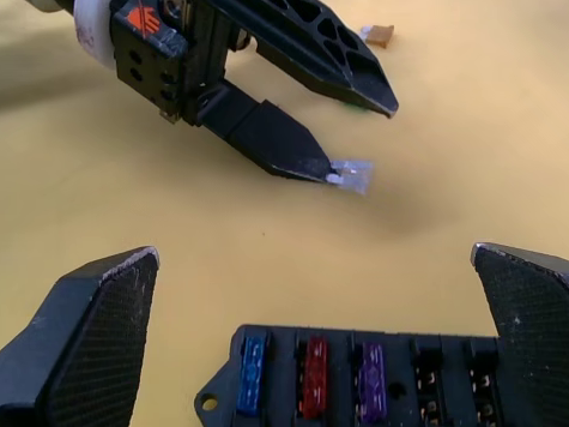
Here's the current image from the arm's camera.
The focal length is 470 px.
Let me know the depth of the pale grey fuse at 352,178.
About 20.6 cm from the camera.
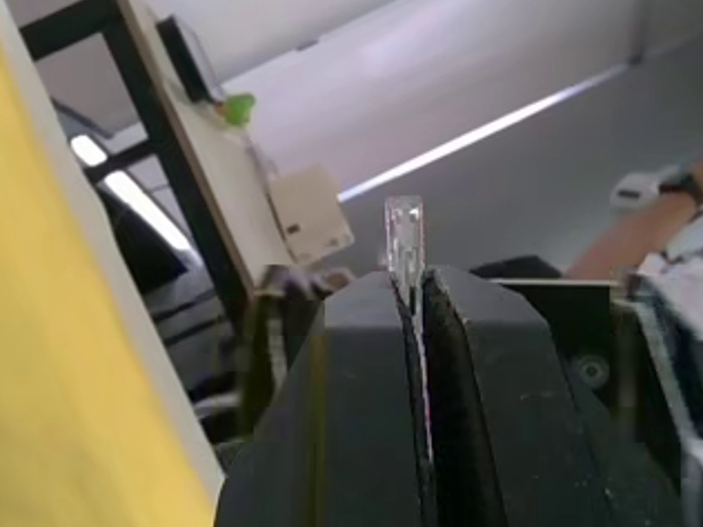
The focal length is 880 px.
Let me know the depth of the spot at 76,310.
About 49.6 cm from the camera.
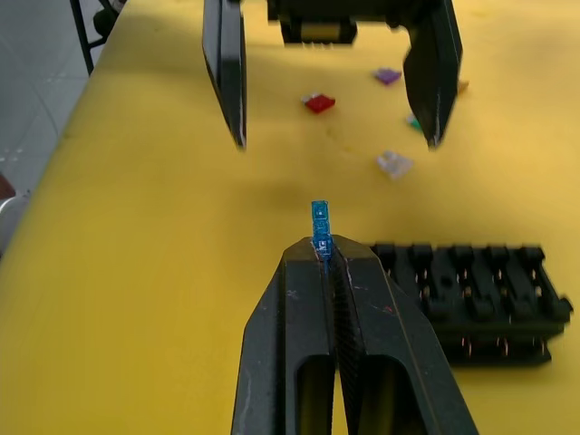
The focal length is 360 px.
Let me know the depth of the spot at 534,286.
About 14.1 cm from the camera.
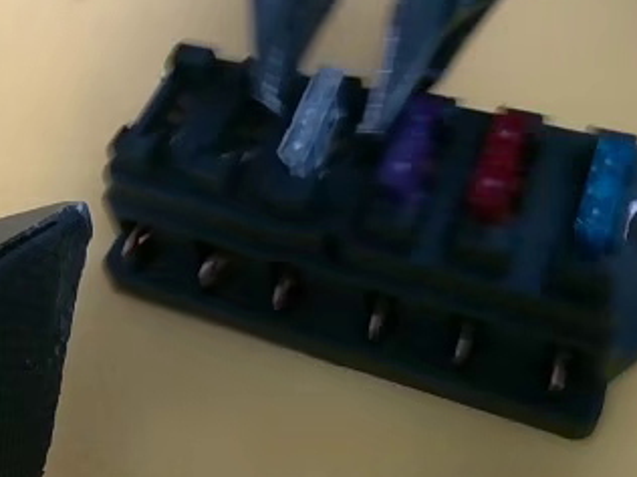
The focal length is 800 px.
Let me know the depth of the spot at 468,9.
About 12.3 cm from the camera.
